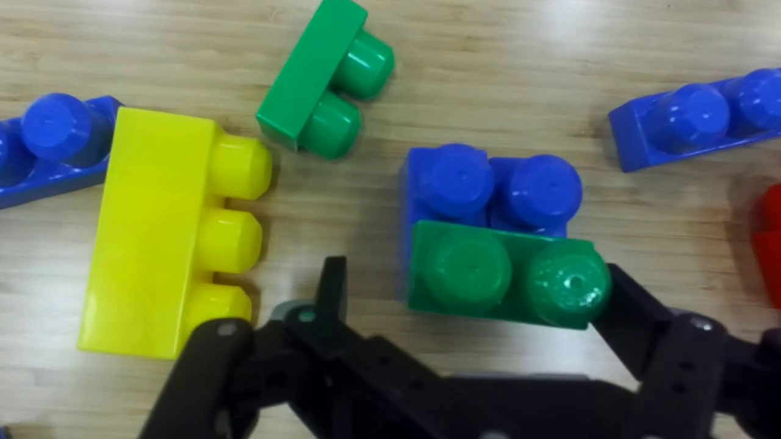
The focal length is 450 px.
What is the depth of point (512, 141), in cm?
21.7
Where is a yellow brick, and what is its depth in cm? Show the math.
Pixel: (152, 238)
Endpoints: (161, 359), (200, 118)
Apparent size = √((200 - 161)² + (359 - 118)²) = 244 px
Real size ≈ 9.4 cm
Distance from the camera = focal length · real size / apparent size = 450 · 9.4 / 244 = 17.3 cm
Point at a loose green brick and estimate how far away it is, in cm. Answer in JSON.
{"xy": [317, 79], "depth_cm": 18.0}
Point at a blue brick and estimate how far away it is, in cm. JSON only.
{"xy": [458, 182], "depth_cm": 15.2}
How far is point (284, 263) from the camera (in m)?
0.206
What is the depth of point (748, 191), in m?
0.223
